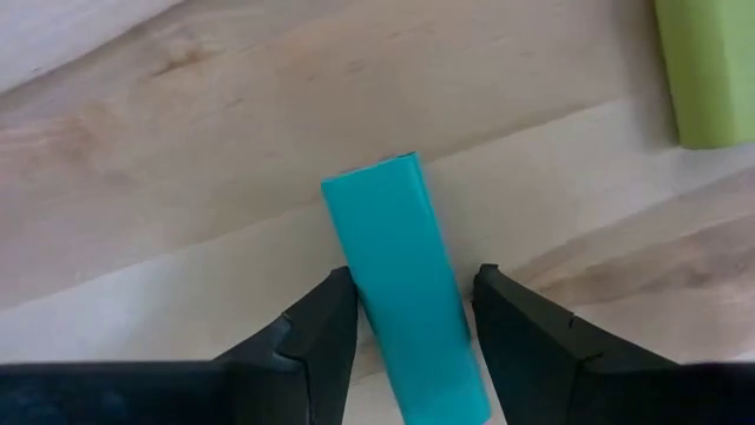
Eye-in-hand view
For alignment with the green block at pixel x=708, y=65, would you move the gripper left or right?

Right.

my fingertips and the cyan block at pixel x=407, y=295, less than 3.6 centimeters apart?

Yes.

